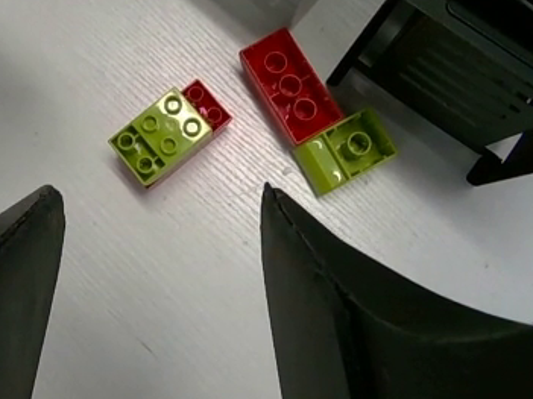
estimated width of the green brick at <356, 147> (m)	0.03
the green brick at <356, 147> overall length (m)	0.05
